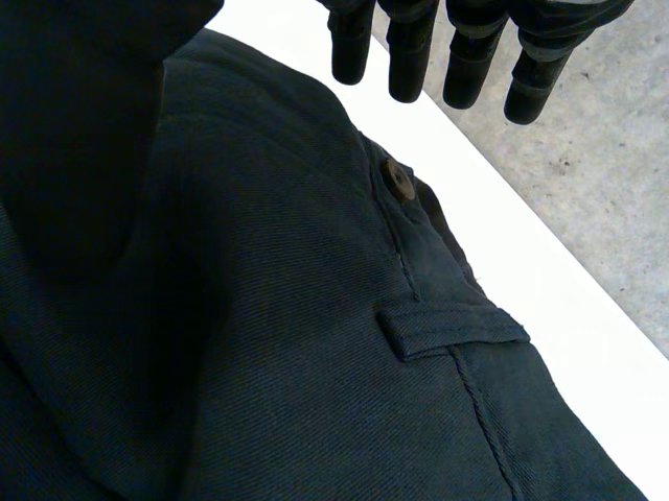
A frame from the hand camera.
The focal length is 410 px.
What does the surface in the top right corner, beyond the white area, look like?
Grey with darker specks and blotches
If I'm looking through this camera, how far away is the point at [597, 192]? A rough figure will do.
56cm.
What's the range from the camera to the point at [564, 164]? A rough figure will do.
58cm.
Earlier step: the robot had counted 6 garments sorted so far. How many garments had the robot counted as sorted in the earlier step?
The robot had counted 6 garments as sorted.
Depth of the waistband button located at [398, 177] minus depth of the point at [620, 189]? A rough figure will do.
-39cm.
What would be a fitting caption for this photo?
Black robotic fingers hover near a dark garment lying on a white surface.
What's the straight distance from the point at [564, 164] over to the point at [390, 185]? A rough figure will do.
54cm.
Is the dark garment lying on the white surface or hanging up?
Lying on the surface
